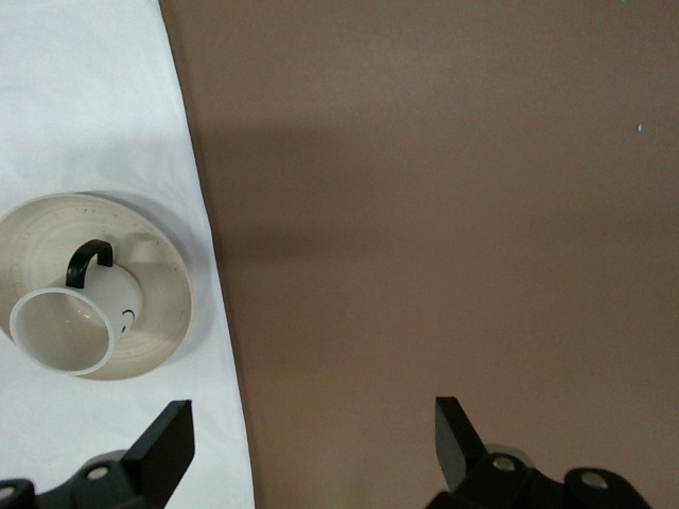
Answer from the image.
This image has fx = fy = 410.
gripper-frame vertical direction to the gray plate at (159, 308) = down
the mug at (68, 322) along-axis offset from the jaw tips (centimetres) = 30
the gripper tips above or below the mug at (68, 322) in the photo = below
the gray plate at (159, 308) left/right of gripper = left
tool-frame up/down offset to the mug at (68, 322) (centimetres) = down by 5
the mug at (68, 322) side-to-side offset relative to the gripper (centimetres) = left by 30
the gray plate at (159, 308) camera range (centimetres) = 48
